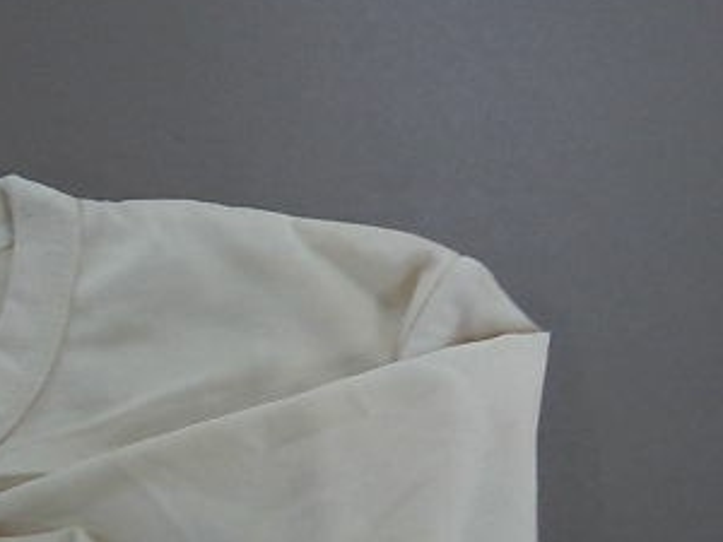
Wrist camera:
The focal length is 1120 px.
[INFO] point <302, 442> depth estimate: 11.7 inches
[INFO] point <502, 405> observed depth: 11.5 inches
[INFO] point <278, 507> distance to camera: 11.5 inches
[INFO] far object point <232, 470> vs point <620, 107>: point <620, 107>
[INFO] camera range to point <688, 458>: 12.0 inches
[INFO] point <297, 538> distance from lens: 11.3 inches
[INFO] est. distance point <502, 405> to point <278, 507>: 2.5 inches
